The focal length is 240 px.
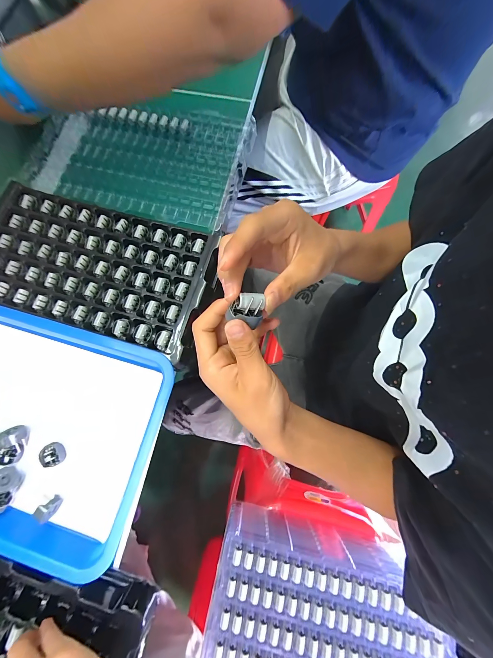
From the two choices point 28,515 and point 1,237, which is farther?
point 1,237

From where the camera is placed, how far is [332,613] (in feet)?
1.25

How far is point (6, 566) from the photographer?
274 millimetres

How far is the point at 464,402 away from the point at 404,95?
0.60 m

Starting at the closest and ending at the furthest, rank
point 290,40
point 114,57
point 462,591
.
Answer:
point 462,591 < point 114,57 < point 290,40

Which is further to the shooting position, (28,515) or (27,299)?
(27,299)

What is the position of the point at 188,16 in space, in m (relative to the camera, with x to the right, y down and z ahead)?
(-0.080, -0.430, 0.336)

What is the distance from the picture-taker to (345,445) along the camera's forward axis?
0.855ft

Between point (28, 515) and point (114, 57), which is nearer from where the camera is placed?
point (28, 515)

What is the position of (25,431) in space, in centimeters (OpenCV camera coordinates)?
(-29.8, 13.8, 32.9)

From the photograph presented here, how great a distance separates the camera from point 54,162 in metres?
0.43

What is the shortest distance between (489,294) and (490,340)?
3.3 centimetres

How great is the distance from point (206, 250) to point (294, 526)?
0.52 meters

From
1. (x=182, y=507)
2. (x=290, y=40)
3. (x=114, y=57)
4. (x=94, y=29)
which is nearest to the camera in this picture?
(x=94, y=29)

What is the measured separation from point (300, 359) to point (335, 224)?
868mm

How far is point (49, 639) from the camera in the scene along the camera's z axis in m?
0.23

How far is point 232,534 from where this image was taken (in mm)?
417

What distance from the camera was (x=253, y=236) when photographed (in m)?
0.17

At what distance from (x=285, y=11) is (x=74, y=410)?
26.15 inches

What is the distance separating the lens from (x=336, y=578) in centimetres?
39.2

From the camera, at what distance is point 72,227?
1.258 ft

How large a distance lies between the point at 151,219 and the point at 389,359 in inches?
15.12

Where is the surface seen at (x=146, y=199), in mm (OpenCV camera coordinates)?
(-169, -218, 411)
